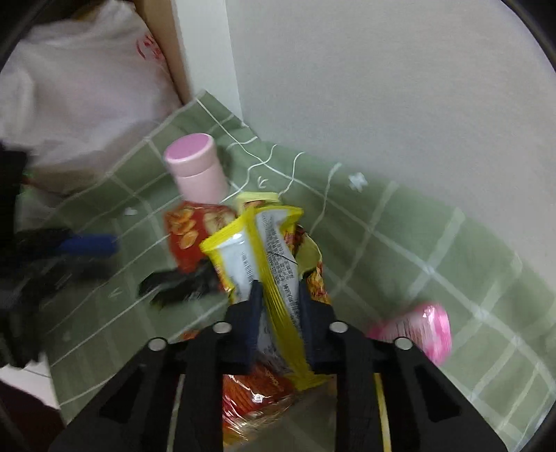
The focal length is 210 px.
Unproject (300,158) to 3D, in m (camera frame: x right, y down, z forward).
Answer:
(0.022, -0.073, 0.202)

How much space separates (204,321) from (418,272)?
15.4 centimetres

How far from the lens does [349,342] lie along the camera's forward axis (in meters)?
0.07

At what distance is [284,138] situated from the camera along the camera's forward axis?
0.23 m

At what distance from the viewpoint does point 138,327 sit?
142 millimetres

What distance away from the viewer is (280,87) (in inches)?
7.30

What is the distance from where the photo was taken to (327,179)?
0.18 m

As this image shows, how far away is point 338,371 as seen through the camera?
0.06 meters

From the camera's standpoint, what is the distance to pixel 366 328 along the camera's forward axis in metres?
0.13

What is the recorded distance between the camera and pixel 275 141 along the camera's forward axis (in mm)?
240

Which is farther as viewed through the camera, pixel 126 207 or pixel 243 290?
pixel 126 207

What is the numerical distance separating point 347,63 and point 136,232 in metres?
0.25

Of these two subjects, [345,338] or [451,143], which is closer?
[345,338]

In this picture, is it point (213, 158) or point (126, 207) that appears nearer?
point (213, 158)

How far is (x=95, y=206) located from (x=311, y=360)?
251 millimetres

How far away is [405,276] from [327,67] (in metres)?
0.17

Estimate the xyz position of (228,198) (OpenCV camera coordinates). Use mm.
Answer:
(-50, -35, 208)
